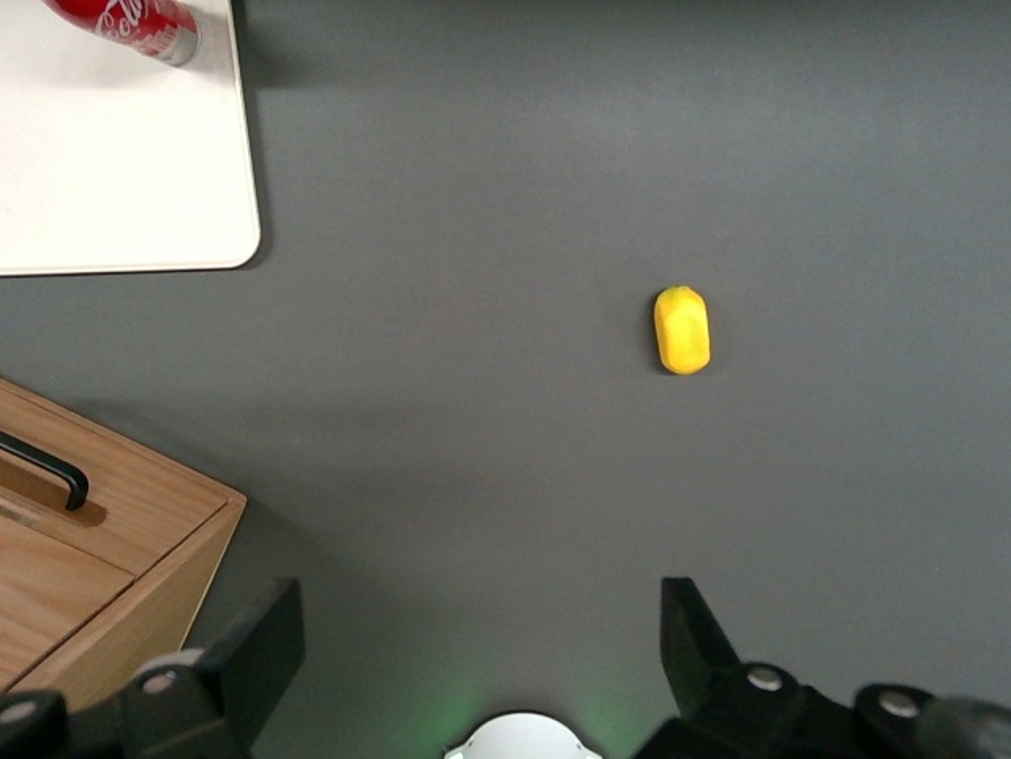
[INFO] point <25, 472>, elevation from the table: 125 millimeters
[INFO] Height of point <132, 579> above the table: 172 millimeters
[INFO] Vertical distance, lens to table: 583 millimeters
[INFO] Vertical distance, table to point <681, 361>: 41 millimeters
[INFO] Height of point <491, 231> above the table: 0 millimeters
